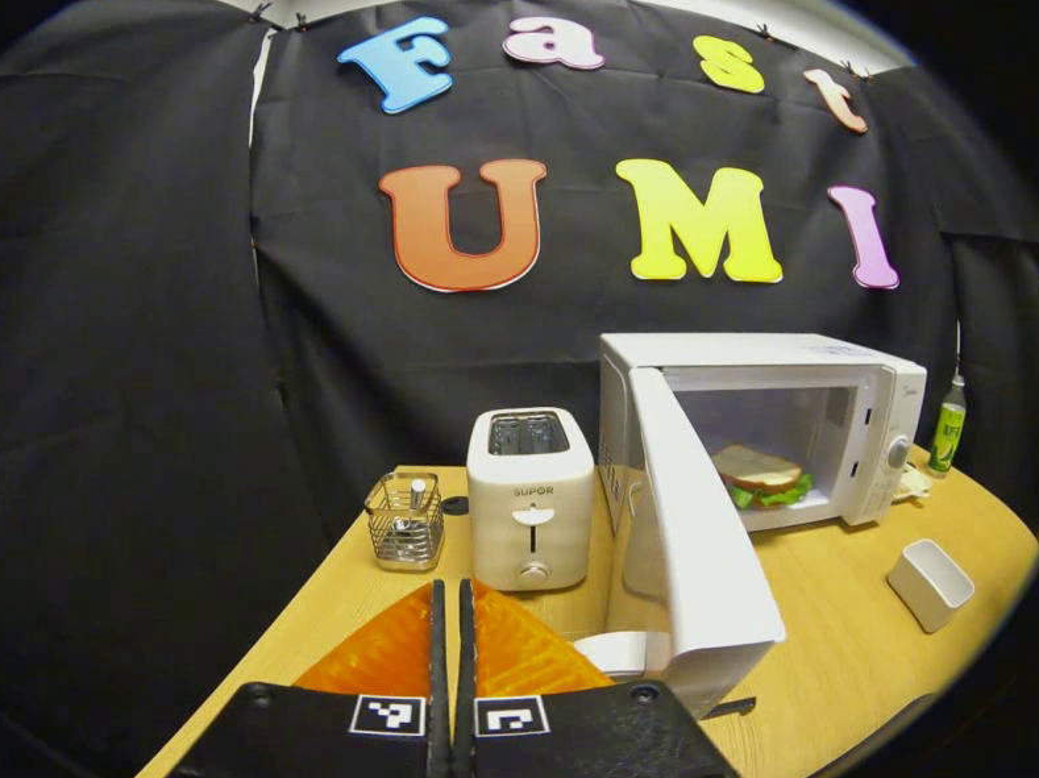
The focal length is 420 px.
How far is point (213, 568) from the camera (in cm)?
58.7
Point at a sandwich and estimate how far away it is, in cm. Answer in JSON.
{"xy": [769, 483], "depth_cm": 37.6}
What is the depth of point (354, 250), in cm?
69.8
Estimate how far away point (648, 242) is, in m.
0.678
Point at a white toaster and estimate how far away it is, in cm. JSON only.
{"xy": [530, 454], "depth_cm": 38.0}
